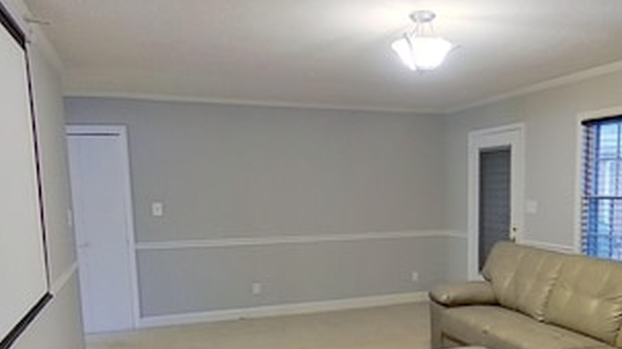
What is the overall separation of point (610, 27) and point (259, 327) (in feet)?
12.8

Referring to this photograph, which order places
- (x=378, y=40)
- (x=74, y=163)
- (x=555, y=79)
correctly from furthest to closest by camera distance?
(x=74, y=163)
(x=555, y=79)
(x=378, y=40)

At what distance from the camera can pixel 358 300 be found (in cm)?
604

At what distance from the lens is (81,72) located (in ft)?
15.2

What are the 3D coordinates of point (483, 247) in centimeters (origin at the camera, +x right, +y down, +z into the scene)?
(193, 82, 575)

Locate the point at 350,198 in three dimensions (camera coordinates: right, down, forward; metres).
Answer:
(0.47, 0.29, 6.07)

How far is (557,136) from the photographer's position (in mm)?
4558

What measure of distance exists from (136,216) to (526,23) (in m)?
3.99

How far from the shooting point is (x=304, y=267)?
5.92 m

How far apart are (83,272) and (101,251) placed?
0.25m

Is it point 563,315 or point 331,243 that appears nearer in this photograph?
point 563,315

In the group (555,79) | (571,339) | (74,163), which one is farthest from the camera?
(74,163)

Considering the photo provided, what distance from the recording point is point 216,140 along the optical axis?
5.69 metres

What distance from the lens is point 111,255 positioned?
5453mm

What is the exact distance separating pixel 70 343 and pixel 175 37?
2.13 metres

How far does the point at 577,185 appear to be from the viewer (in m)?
4.28

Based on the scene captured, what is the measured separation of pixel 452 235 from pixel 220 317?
280 centimetres

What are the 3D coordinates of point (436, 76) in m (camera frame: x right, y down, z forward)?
(1.07, -0.79, 4.56)

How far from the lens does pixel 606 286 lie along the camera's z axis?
3.10 metres

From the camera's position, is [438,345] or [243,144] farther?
[243,144]

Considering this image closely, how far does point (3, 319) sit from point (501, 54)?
3.26m

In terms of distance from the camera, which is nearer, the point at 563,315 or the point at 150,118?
the point at 563,315

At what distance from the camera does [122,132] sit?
18.0 ft
